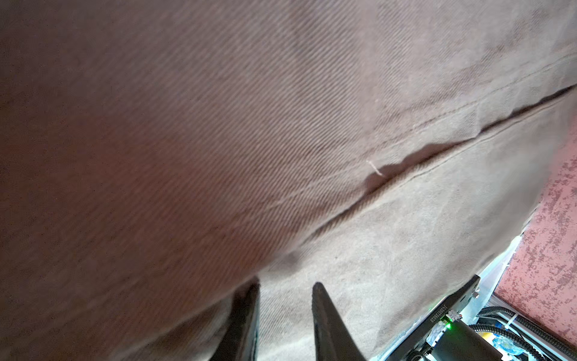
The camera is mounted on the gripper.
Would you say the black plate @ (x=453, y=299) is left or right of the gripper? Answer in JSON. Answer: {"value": "right"}
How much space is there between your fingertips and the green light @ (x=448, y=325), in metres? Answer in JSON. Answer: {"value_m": 0.306}
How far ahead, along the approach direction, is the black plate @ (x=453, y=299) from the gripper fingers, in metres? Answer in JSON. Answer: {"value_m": 0.122}
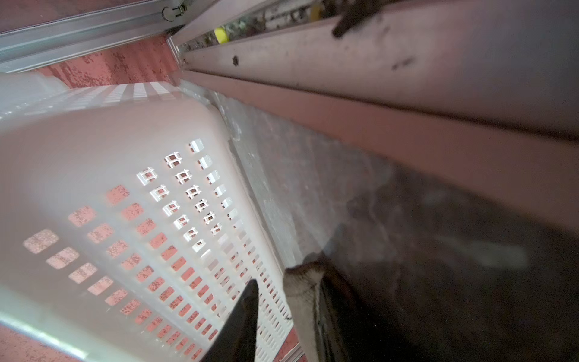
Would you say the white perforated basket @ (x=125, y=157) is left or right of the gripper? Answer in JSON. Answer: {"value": "left"}
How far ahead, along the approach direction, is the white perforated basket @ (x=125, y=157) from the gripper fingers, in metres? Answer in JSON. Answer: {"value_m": 0.026}
